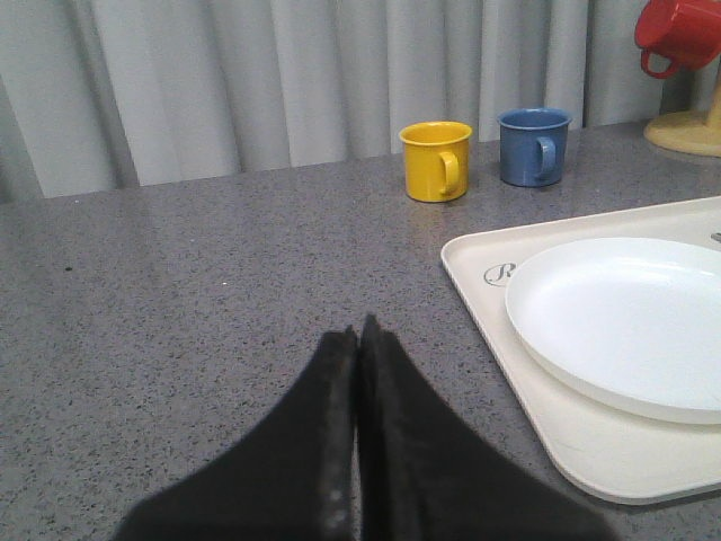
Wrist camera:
- How far does the point at column 332, row 372 lie from the point of view of this shot, in centimetres?
- 10.0 cm
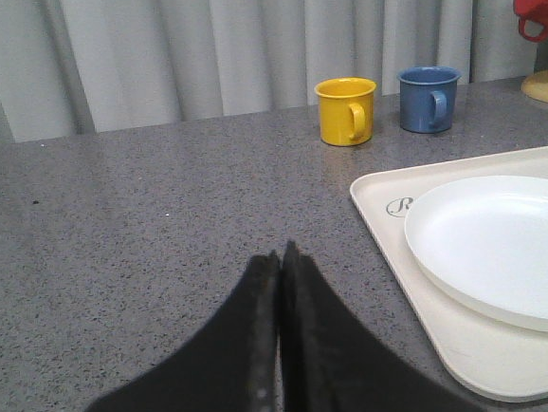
- How far does the point at column 374, row 327 lie from the point of view of this shot, in centimetres?
- 32.4 cm
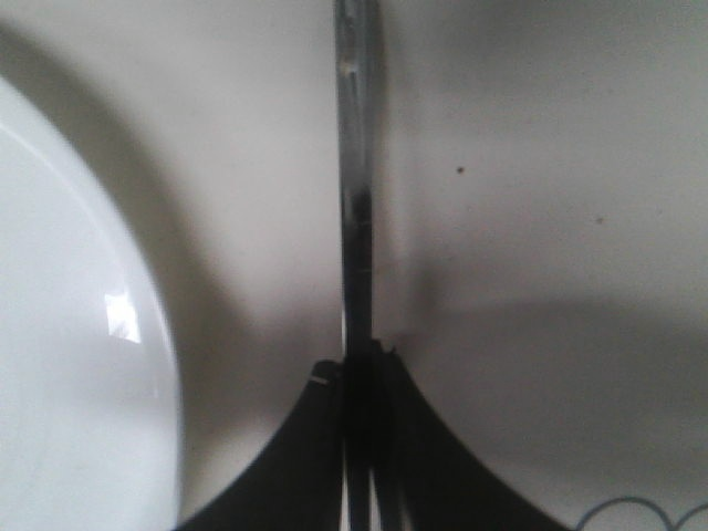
- How far does the point at column 507, row 189 lie from the point of view of this shot, in centimetres?
- 12.7 cm
